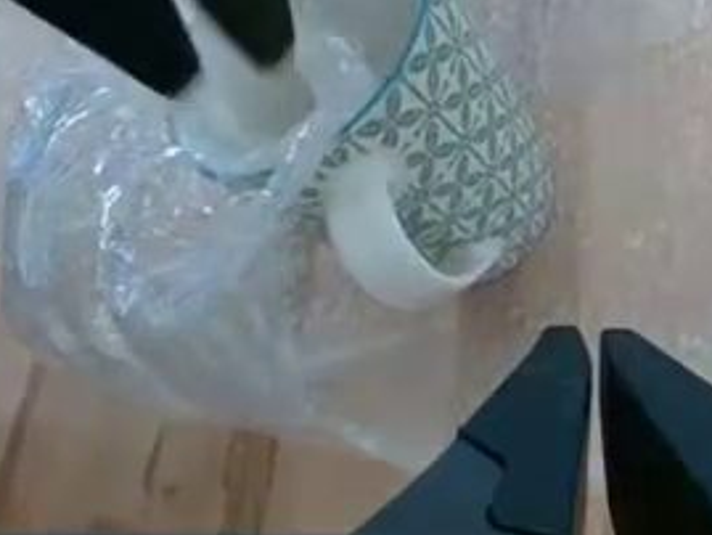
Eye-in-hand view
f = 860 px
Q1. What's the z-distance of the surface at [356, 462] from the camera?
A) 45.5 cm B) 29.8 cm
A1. B) 29.8 cm

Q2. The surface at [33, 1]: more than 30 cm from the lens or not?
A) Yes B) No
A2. B) No

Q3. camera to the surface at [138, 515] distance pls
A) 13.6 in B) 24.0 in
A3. A) 13.6 in

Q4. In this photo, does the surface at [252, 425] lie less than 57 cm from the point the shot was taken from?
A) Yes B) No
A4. A) Yes

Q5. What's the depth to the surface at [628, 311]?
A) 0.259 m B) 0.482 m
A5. A) 0.259 m

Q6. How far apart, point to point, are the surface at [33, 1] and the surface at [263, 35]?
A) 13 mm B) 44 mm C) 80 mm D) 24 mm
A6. B) 44 mm

